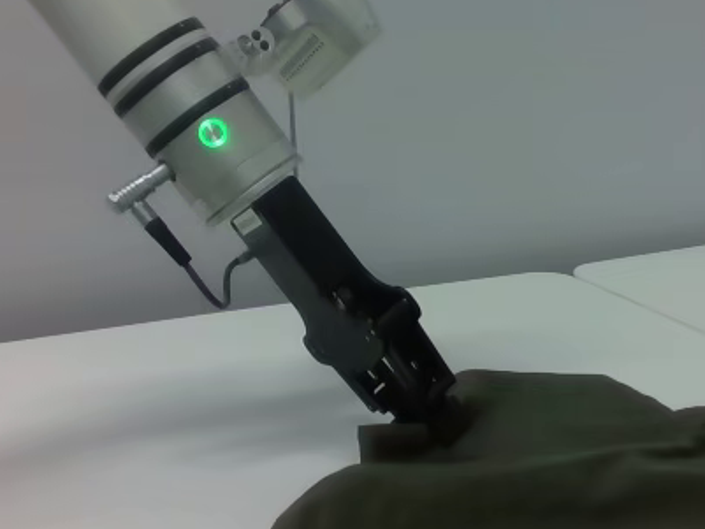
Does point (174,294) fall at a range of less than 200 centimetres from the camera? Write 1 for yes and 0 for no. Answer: 1
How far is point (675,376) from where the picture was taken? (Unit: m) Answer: Somewhere near 0.638 metres.
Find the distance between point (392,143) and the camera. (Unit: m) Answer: Roughly 0.870 metres from the viewpoint.
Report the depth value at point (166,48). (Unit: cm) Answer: Maybe 51.7 centimetres.
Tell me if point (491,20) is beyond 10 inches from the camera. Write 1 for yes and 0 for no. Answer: 1
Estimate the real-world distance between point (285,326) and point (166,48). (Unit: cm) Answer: Straight line: 30.0 centimetres.
